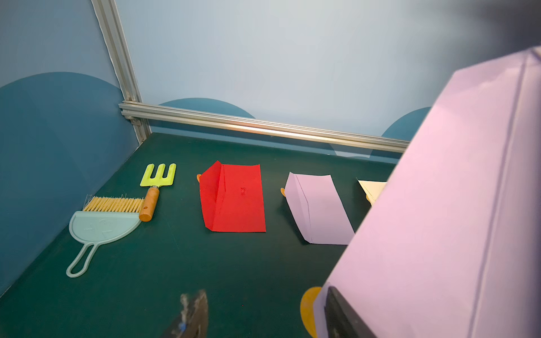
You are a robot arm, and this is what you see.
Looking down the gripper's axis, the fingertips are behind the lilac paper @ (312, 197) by 34.0 cm.
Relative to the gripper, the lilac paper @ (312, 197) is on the right.
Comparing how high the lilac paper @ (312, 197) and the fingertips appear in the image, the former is higher.
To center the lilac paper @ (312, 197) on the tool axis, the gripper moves 11.4 cm to the right and 15.2 cm down.
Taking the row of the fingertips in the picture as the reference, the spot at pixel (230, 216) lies above it.
